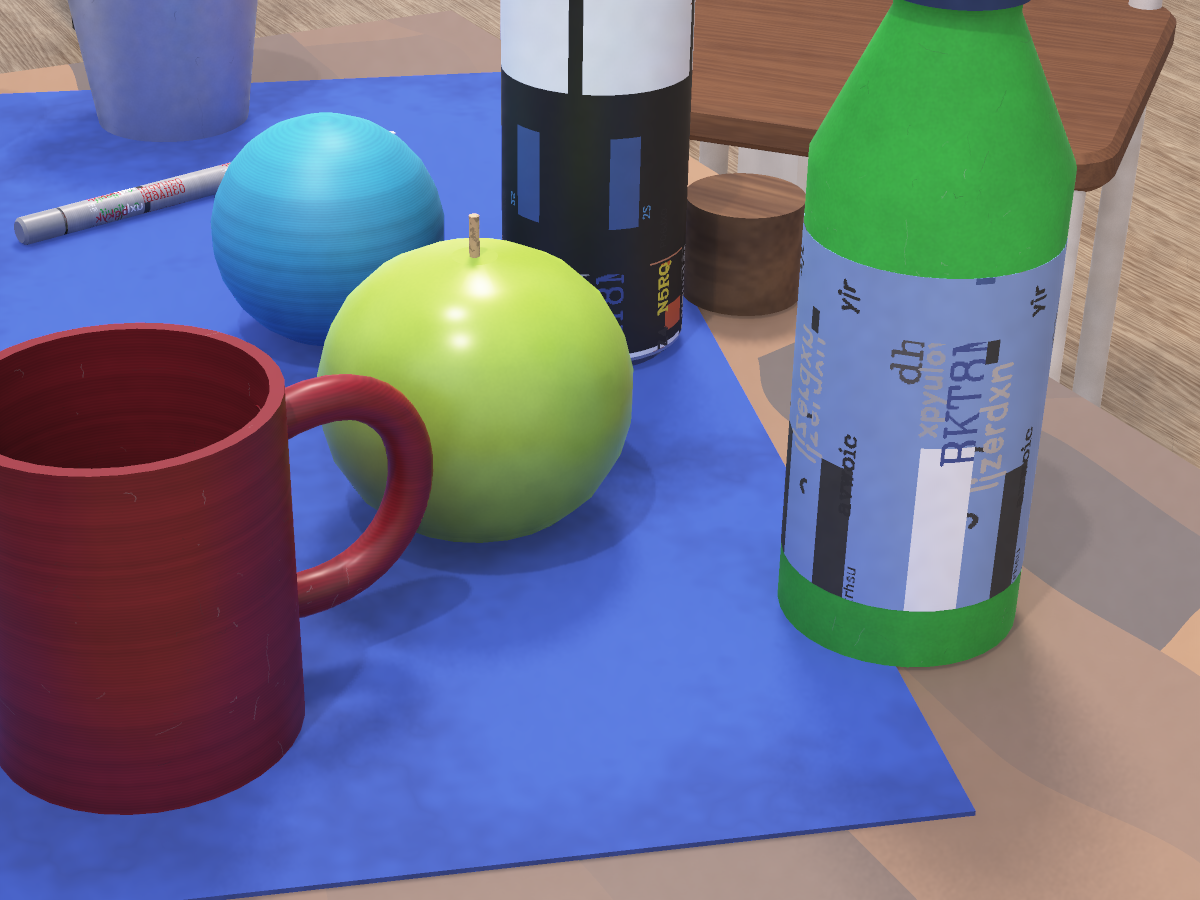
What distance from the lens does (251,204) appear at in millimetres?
559

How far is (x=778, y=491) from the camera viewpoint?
527mm

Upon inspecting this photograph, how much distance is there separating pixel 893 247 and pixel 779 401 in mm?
164

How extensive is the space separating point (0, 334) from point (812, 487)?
27.2 cm

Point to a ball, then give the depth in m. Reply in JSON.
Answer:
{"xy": [318, 218], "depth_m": 0.554}

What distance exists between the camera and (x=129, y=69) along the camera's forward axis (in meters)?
0.726

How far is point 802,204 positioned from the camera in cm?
61.5

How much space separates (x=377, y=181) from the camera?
1.840ft

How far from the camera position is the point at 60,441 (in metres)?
0.431

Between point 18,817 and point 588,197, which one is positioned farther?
point 588,197

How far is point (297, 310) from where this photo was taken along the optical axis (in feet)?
1.856

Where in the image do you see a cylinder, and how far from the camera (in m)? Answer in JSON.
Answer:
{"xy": [743, 244], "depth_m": 0.609}

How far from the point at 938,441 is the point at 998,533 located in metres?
0.031

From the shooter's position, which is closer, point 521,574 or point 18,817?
point 18,817

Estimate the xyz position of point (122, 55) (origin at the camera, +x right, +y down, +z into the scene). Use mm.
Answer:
(-169, -140, 724)

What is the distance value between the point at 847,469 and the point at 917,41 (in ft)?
0.305

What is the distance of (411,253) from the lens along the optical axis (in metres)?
0.487

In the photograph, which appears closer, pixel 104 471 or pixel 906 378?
pixel 104 471

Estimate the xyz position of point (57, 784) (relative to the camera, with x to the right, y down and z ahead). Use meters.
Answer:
(-0.108, 0.067, 0.408)
